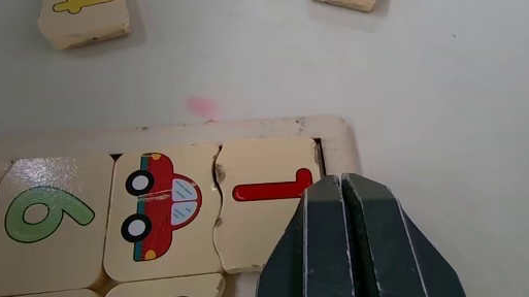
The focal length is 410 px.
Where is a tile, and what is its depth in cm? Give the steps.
Position in the image: (164, 196)
Opposite edges: (109, 214), (218, 210)
Size in pixels = sqrt((218 - 109)**2 + (214 - 210)**2) = 109 px
Real size ~ 2.8 cm
Depth = focal length * real size / size in pixels = 410 * 2.8 / 109 = 10.5 cm
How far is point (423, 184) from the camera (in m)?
0.116
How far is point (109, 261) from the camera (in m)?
0.097
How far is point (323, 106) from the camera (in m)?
0.128
